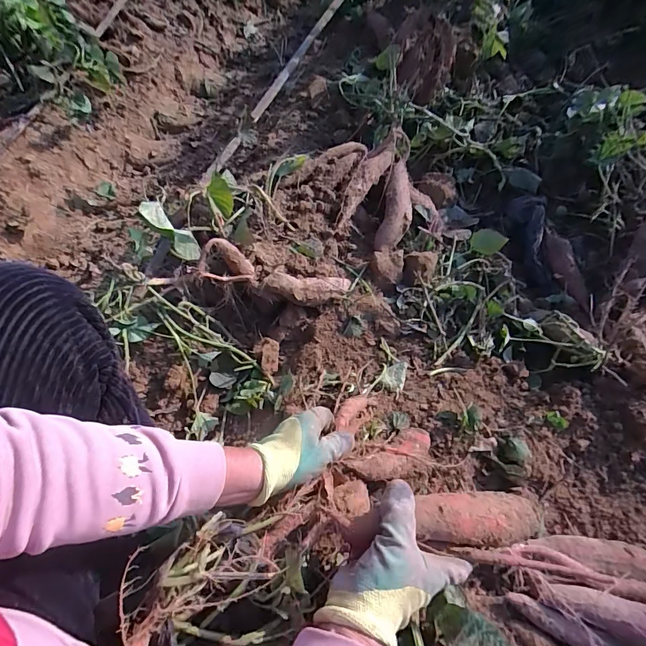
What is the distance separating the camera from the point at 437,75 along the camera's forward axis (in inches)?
34.50

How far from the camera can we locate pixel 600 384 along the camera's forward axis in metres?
0.623

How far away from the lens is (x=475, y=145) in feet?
2.913

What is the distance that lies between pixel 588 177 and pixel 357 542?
0.848 meters

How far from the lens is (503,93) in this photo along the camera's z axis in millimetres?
1012

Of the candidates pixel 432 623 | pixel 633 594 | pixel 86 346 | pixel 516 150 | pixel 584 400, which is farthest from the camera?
pixel 516 150

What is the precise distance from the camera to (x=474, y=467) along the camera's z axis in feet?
1.843

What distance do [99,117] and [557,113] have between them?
1176mm

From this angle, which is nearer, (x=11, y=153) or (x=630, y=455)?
(x=630, y=455)

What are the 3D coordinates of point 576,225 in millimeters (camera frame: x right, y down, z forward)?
(518, -197, 813)

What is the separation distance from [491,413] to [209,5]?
145.9 cm

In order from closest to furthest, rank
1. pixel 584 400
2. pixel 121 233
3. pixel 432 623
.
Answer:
pixel 432 623 < pixel 584 400 < pixel 121 233

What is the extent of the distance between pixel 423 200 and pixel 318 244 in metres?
0.250

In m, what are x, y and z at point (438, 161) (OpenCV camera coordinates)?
(0.269, -0.374, 0.924)

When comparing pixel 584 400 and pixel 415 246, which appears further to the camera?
pixel 415 246

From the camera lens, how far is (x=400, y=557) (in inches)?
12.33

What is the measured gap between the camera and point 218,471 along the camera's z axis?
34.4cm

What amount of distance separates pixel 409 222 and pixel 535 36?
0.766 metres

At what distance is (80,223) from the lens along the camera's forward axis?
102.3 cm

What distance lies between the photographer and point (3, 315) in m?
0.309

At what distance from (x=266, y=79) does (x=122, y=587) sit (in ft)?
4.462

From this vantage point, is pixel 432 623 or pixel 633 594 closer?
pixel 432 623

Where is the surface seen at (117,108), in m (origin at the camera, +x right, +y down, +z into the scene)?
(-0.586, -0.607, 1.110)
